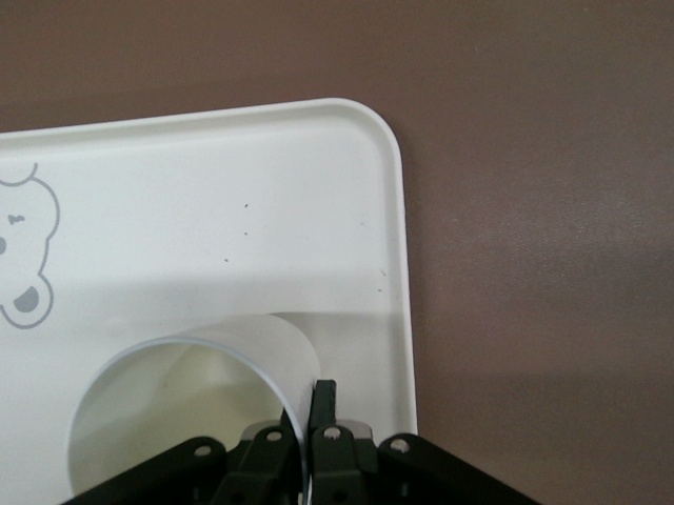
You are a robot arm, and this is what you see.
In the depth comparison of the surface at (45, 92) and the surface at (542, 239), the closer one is the surface at (542, 239).
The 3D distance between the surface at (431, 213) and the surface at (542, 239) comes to 5 cm.
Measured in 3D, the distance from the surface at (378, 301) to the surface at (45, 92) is 21 cm.
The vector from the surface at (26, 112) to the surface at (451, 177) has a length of 23 cm.
